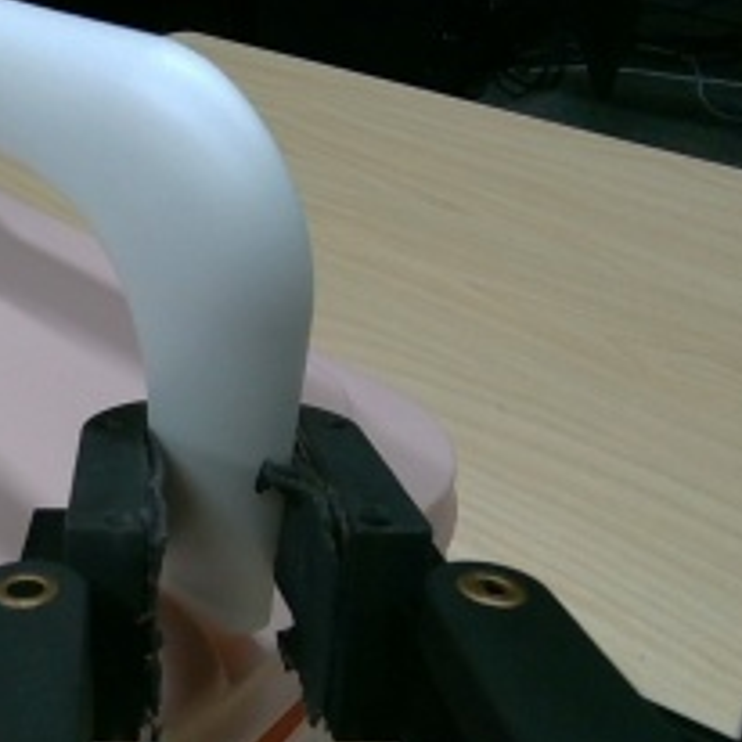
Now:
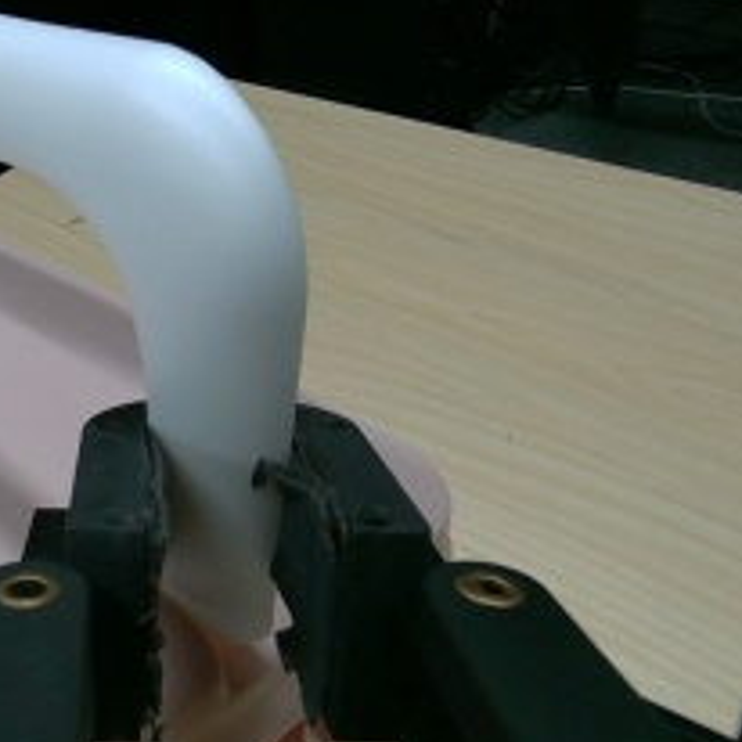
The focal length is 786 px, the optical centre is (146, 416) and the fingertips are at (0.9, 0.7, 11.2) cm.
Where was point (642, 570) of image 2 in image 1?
[629, 540]
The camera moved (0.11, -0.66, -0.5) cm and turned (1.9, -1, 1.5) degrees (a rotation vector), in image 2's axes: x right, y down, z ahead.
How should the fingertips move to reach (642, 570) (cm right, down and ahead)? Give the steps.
In image 1: (629, 540)
Lens distortion: small
Corrected for the turn = (629, 540) rotated by (-1.9, 1, -1.5) degrees = (654, 555)
Shift in y = 555 − 570 = -15 px
Pixels from centre = 555 − 416 = 139 px
Depth = (focal length × move down − pixels from centre × move ahead) / shift = (786 × (-0.66) − 139 × (-0.5)) / (-15) = (-518.76 − (-69.5)) / (-15) = -449.26 / (-15) = 30.0 cm
Right of the camera ≈ 19.2 cm
Down from the camera ≈ 6.0 cm
From the fingertips = (right, down, depth) − fingertips = (19.2, 6.0, 30.0) − (0.9, 0.7, 11.2) = (18.3, 5.3, 18.8) cm
Between the fingers? no
